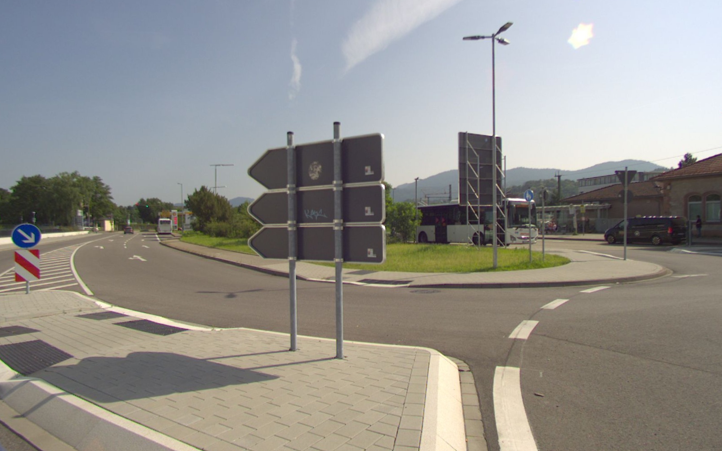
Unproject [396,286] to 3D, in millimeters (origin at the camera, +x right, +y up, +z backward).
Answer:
(1057, -1775, -13666)

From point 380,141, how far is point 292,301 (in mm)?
6994

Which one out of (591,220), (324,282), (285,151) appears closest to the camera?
(285,151)

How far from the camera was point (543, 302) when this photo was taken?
400 inches

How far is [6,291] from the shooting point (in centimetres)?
1291

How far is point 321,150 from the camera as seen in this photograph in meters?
5.06

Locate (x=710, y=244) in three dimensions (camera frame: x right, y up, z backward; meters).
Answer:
(22.11, -1.15, -29.21)

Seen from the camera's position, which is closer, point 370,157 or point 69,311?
point 370,157

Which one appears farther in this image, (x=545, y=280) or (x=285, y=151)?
(x=545, y=280)

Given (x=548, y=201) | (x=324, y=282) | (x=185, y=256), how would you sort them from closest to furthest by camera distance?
(x=324, y=282), (x=548, y=201), (x=185, y=256)

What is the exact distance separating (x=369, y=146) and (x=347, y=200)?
616 mm

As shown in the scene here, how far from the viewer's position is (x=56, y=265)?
23.1 metres

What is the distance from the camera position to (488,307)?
9620 mm

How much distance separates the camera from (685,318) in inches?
318

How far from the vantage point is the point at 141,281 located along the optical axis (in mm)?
15939

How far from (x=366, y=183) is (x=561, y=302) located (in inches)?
284

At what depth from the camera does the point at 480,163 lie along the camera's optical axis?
2351cm

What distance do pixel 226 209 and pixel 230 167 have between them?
35.3 ft

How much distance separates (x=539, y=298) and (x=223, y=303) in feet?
24.7

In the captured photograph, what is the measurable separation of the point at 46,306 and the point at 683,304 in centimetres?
1336

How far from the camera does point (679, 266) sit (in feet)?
60.6

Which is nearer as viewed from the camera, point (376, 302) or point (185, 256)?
point (376, 302)

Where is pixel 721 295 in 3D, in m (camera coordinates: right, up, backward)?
(8.36, -1.58, -10.76)
